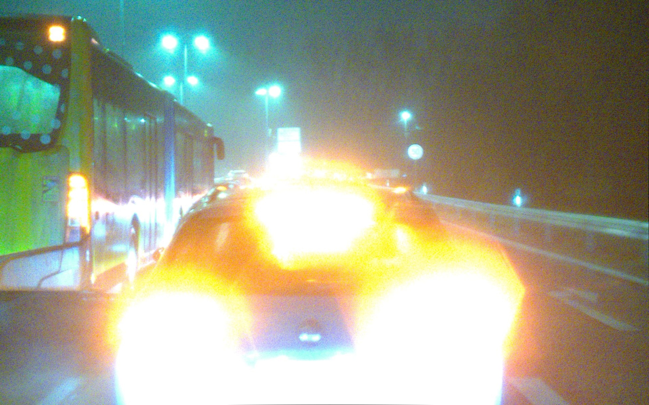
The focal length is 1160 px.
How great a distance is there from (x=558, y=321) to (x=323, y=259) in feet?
27.4

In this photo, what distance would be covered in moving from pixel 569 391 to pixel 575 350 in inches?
85.5

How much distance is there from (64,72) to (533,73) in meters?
36.6

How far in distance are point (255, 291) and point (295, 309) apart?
19cm

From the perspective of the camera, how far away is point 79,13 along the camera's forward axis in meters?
10.9

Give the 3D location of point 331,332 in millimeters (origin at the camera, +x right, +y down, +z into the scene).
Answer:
(35, 543, 4703)

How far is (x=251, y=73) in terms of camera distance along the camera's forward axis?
4.96 metres

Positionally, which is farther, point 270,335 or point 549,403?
point 549,403

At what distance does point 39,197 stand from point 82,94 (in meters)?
1.03

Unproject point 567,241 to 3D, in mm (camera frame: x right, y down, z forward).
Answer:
(5879, 1030, 27766)

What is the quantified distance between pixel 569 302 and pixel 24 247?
6855 mm

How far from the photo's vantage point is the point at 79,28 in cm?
1082

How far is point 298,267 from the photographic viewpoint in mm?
4789

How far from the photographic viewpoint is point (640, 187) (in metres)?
35.1

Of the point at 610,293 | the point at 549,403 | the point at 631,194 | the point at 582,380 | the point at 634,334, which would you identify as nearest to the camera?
the point at 549,403

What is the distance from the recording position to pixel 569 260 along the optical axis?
22.6 metres

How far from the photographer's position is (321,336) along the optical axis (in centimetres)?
466

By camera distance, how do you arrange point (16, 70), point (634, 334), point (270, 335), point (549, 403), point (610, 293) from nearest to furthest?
point (270, 335) < point (549, 403) < point (16, 70) < point (634, 334) < point (610, 293)

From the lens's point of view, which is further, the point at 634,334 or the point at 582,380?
the point at 634,334

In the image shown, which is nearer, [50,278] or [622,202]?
[50,278]

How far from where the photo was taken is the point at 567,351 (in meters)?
10.3

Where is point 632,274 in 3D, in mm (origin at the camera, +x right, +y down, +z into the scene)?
(4920, 1207, 18350)

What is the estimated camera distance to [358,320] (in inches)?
186
